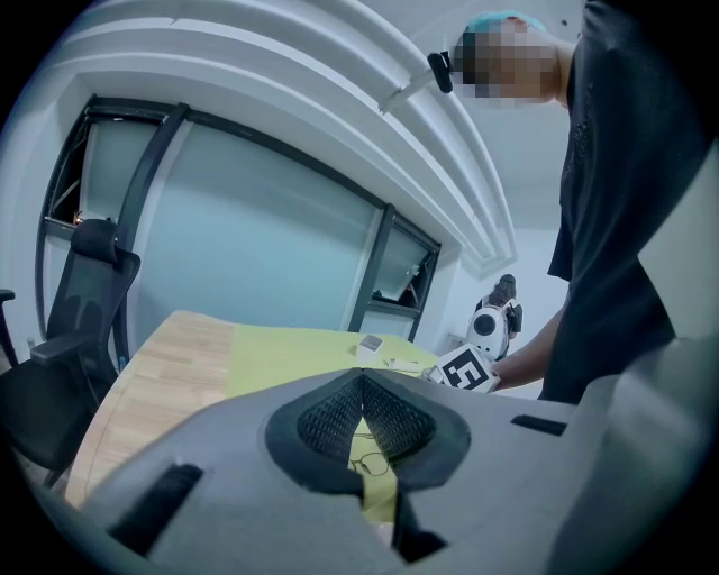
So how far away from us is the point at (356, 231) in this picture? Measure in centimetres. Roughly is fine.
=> 135
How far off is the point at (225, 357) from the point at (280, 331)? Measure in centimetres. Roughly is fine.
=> 32
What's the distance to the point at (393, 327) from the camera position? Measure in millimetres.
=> 1914
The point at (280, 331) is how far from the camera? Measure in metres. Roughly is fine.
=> 0.72
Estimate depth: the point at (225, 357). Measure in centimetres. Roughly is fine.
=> 40
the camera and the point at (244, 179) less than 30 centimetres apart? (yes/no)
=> No.
